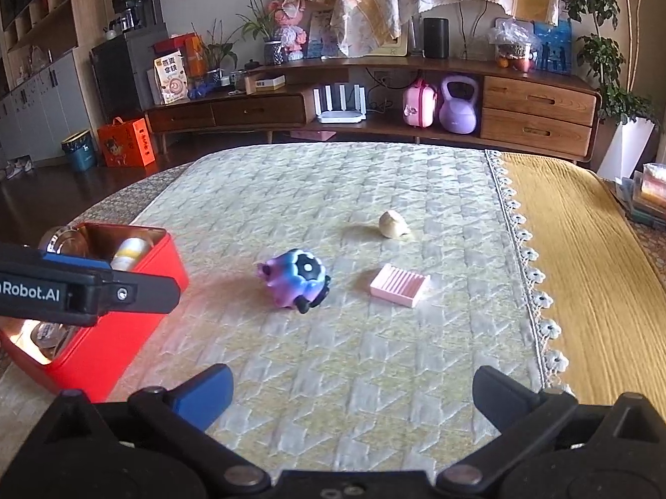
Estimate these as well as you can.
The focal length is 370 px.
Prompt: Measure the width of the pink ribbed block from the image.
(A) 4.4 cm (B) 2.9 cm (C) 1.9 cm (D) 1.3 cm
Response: A

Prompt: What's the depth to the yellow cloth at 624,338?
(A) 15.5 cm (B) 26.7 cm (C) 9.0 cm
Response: B

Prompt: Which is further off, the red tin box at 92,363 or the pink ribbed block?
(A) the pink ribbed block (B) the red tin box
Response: A

